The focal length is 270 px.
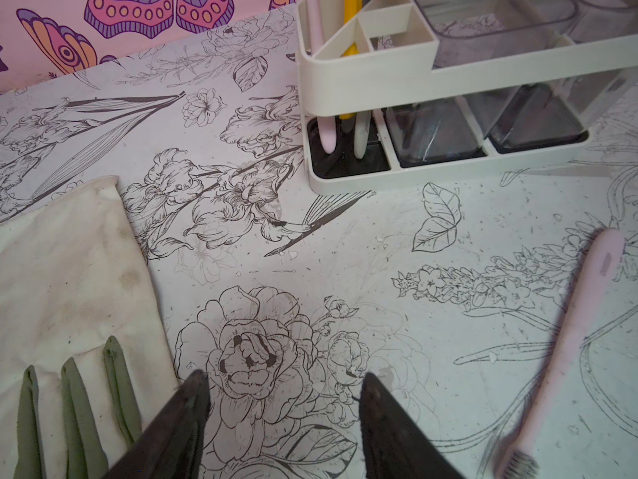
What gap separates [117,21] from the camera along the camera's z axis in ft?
1.174

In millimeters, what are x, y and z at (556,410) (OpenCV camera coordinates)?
(136, 93, 178)

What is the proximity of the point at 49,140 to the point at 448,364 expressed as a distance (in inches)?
18.60

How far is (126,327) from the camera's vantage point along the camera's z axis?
183mm

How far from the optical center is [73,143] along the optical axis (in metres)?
0.288

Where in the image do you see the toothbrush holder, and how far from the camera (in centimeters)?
(452, 70), 16.1 centimeters

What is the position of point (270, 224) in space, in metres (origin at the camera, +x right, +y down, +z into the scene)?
(-0.045, -0.013, 0.235)

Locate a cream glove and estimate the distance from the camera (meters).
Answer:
(71, 270), 0.204 meters

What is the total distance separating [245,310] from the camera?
202mm

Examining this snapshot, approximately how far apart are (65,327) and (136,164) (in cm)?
16.6

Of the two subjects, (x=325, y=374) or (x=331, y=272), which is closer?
(x=325, y=374)

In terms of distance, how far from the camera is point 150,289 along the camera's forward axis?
0.657 ft

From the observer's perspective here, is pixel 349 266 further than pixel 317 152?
No

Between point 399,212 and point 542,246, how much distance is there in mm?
102

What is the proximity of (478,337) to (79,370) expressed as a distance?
0.901 ft

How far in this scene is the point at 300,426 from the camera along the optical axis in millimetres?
172

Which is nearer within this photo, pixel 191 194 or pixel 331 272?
pixel 331 272

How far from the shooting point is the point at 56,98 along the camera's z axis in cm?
32.8

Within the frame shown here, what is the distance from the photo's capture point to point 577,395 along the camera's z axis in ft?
0.598
